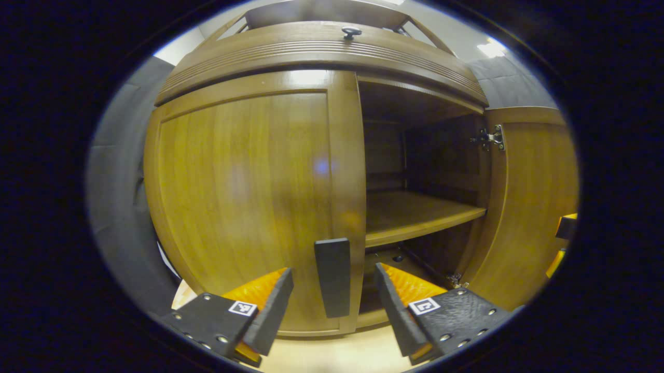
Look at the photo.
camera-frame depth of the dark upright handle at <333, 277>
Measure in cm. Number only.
14.9

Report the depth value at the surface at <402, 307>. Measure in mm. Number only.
66

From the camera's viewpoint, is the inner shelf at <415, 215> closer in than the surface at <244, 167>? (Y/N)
N.

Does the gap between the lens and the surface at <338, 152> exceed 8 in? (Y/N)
N.

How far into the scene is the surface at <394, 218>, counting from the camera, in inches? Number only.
10.9

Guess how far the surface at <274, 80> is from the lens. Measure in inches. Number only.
5.3

